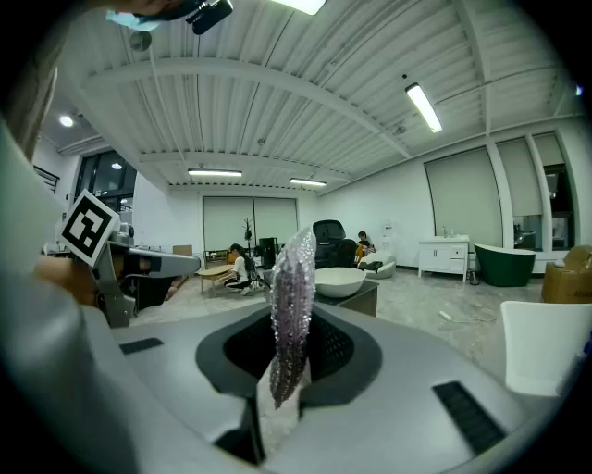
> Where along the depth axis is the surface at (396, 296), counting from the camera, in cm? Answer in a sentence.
The surface at (396, 296) lies at roughly 184.3 centimeters from the camera.
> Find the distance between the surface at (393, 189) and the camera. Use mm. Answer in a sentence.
The surface at (393, 189) lies at roughly 3209 millimeters from the camera.
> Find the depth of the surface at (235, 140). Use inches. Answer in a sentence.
Seen from the camera, the surface at (235, 140) lies at a depth of 87.9 inches.
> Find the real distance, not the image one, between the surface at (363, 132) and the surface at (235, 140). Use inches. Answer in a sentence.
The actual distance between the surface at (363, 132) and the surface at (235, 140) is close to 95.3 inches.
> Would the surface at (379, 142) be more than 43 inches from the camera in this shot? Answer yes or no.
Yes
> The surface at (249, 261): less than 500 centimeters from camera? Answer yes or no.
Yes
